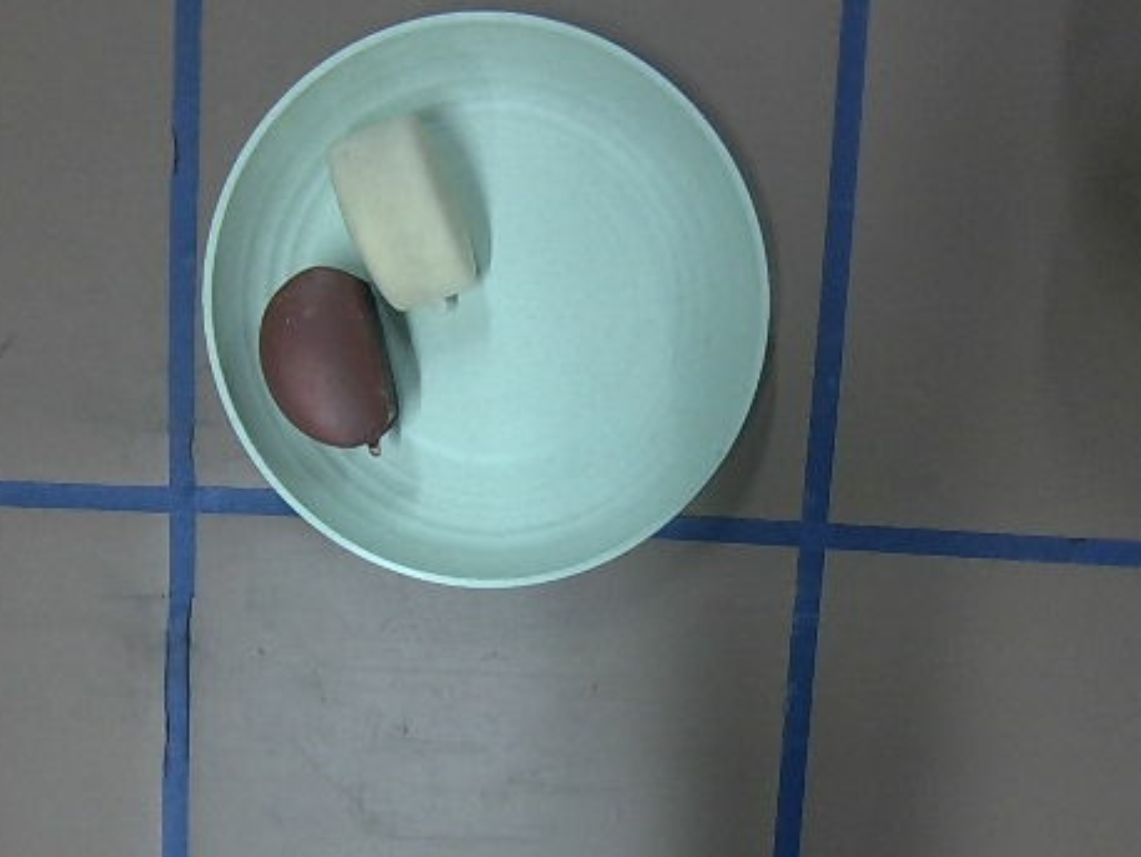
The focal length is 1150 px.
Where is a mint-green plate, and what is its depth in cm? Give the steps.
Pixel: (571, 402)
Edges: (487, 13), (487, 584)
Size in the image = 584 - 13 = 571 px
True size ≈ 19.9 cm
Depth = focal length · true size / size in the image = 1150 · 19.9 / 571 = 40.1 cm
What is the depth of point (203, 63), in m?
0.423
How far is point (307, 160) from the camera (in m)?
0.417
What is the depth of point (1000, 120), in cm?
41.8
